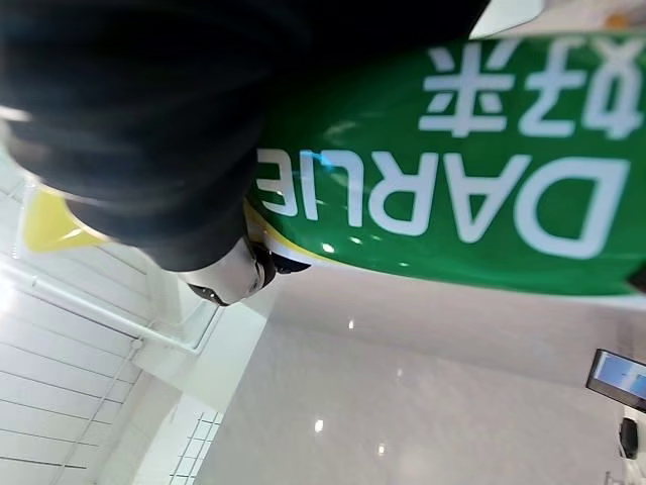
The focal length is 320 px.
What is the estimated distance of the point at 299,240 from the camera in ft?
0.333

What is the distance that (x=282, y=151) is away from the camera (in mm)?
91

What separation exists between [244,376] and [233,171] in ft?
5.493

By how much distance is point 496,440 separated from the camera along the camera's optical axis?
1048 millimetres

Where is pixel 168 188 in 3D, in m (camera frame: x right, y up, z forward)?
(-0.028, 0.014, 0.065)

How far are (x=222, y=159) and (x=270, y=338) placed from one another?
162.7 cm

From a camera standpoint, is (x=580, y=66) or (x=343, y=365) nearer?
(x=580, y=66)

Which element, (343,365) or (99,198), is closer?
(99,198)

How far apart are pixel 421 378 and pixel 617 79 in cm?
132.8

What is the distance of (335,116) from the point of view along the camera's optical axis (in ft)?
0.269

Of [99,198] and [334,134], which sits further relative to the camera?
[334,134]

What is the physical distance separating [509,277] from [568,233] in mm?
18

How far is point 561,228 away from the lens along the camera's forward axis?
76 mm

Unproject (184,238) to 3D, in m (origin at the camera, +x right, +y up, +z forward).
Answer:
(-0.030, 0.005, 0.077)

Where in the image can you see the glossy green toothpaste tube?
(454, 193)

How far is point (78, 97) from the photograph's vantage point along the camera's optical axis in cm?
5.0

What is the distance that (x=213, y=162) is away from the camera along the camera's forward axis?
6.7 cm

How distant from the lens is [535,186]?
7.5 centimetres
